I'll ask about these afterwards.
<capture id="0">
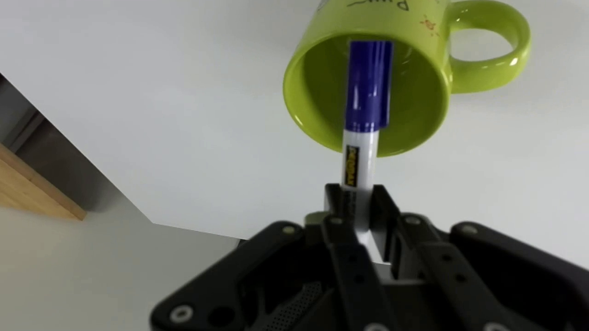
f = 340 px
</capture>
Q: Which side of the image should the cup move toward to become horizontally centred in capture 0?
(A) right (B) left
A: B
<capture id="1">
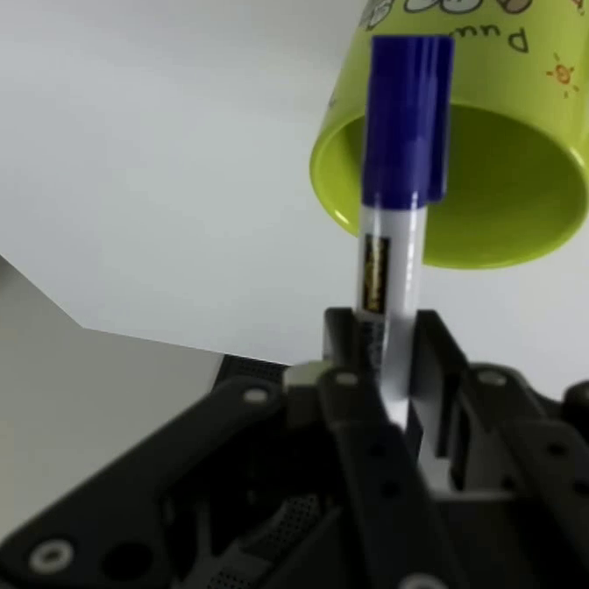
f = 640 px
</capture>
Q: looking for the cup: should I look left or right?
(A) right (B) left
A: A
